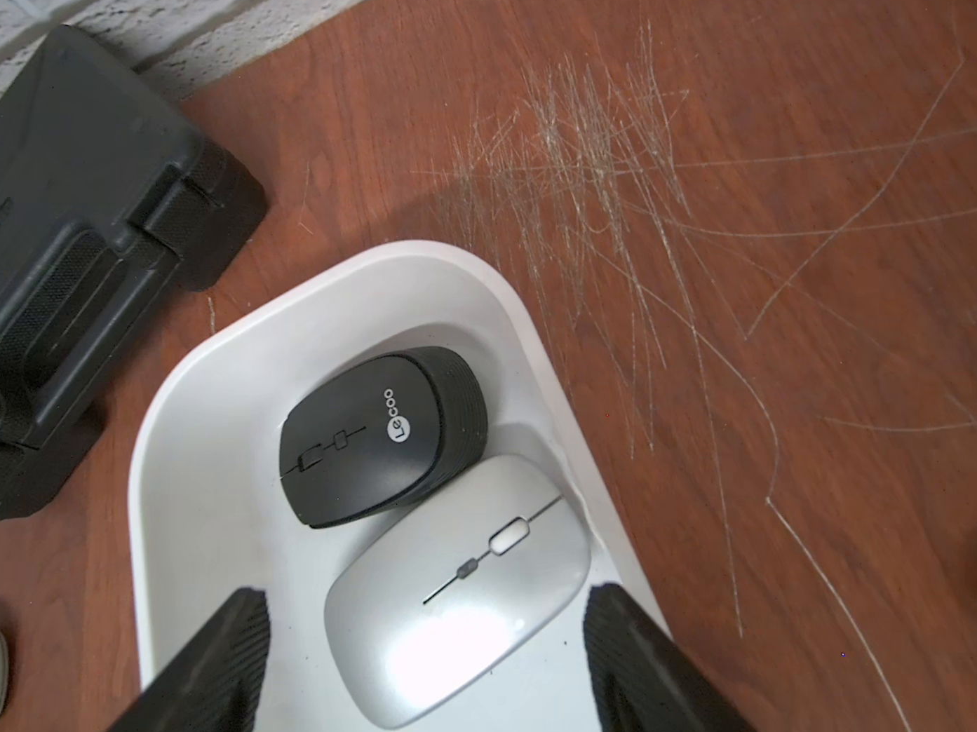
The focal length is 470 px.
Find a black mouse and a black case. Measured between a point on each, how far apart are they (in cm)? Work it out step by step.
Black mouse: pixel (389, 428), depth ≈ 18.9 cm
Black case: pixel (90, 203), depth ≈ 24.1 cm
Offset in the image plane ≈ 18.5 cm
Depth offset = 24.1 − 18.9 = 5.2 cm
Distance = √(offset in the image plane² + depth offset²) = √(18.5² + 5.2²) = 19.2 cm
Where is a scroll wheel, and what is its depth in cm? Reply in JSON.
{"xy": [501, 542], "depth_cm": 17.1}
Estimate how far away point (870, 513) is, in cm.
15.8
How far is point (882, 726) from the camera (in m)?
0.144
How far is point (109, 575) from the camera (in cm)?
25.4
